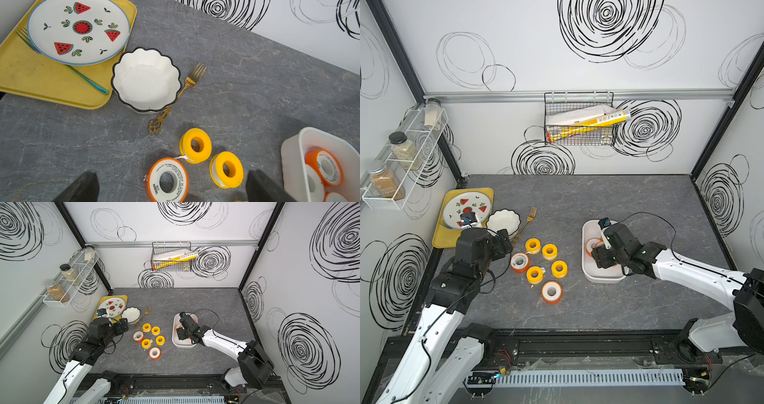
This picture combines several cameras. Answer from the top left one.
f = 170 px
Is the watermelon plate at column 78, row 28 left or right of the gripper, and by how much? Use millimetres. left by 214 mm
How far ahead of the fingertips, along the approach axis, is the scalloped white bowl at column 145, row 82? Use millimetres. about 275 mm
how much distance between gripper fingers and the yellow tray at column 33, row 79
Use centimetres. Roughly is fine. about 35 cm
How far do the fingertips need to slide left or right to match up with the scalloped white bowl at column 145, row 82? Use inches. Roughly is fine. left by 2 in
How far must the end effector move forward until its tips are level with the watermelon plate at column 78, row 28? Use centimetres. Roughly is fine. about 34 cm
